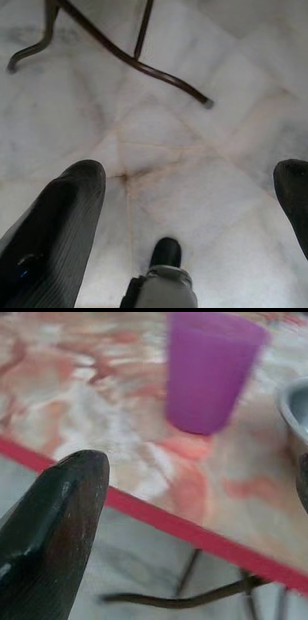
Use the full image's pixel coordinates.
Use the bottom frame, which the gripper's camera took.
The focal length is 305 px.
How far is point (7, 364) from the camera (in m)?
0.29
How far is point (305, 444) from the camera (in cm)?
18.8
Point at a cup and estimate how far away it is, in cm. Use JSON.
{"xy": [211, 369], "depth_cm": 20.6}
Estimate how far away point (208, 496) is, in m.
0.19
